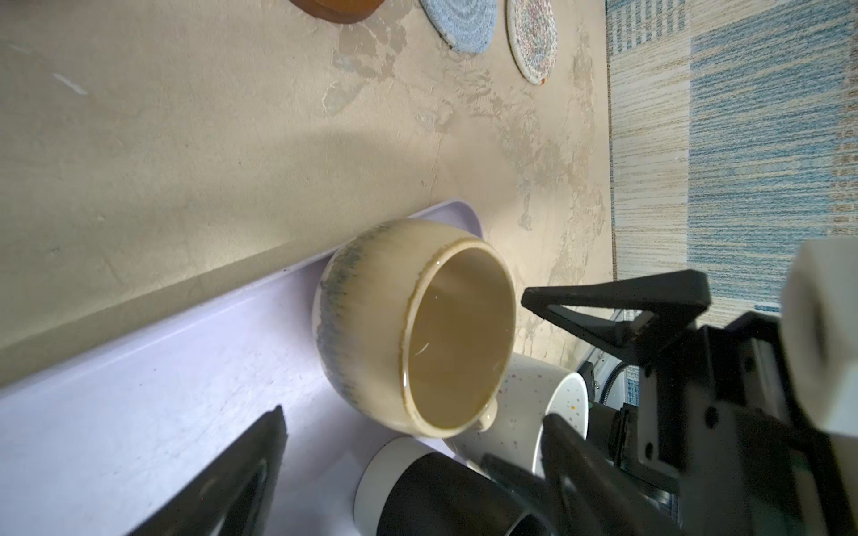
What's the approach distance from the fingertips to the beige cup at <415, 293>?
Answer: Measured along the approach axis, the fingertips are short of the beige cup at <415, 293> by 3.5 centimetres.
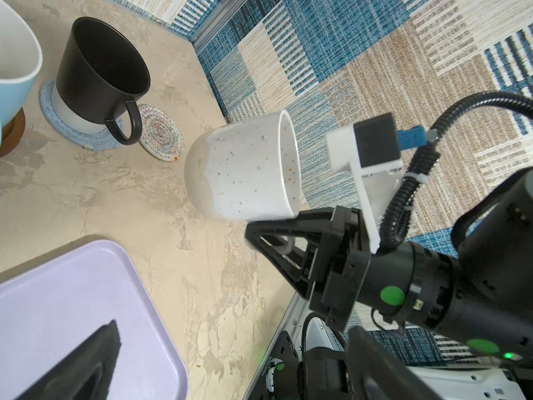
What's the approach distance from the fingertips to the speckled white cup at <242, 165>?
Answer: Measured along the approach axis, the fingertips are short of the speckled white cup at <242, 165> by 11.8 centimetres.
